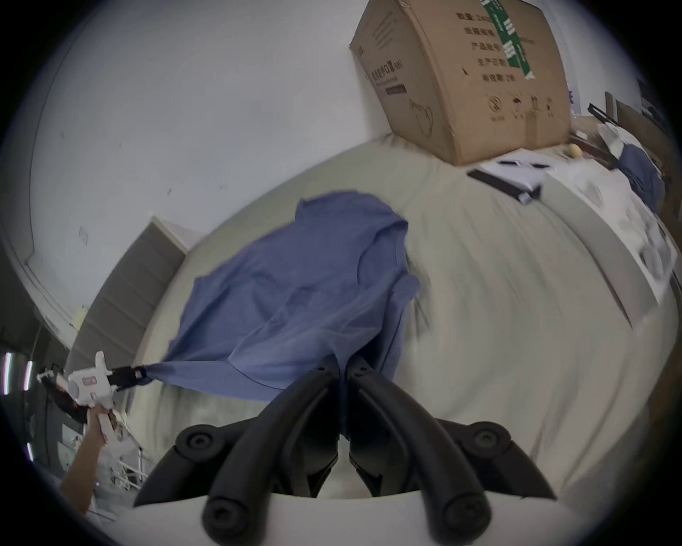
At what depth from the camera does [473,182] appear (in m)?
0.331

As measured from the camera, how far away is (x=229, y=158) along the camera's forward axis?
83.4 cm

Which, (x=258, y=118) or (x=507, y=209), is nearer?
(x=507, y=209)

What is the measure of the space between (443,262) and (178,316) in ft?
2.566

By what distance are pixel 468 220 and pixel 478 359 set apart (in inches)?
8.58

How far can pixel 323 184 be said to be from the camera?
64.4cm

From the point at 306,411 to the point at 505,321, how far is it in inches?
8.63

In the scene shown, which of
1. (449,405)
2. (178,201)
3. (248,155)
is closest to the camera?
(449,405)

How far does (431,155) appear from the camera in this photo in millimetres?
481

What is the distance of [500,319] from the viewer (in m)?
0.173

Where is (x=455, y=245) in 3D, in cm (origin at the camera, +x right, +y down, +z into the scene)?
(16.6, -4.0, 26.0)

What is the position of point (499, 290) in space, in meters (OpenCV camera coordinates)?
(0.188, 0.021, 0.191)

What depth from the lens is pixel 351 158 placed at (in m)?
0.733

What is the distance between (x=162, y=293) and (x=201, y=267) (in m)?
0.521

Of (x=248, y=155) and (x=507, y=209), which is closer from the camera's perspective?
(x=507, y=209)

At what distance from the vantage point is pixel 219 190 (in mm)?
946

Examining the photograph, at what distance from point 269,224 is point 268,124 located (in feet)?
1.885

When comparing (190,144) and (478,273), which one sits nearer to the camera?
(478,273)

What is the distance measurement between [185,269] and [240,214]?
42.6 cm

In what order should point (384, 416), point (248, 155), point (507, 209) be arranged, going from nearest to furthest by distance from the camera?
point (384, 416), point (507, 209), point (248, 155)

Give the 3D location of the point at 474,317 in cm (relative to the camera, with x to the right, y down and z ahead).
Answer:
(14.9, 4.9, 18.9)

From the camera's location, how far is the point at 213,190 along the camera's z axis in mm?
941

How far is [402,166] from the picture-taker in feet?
1.613
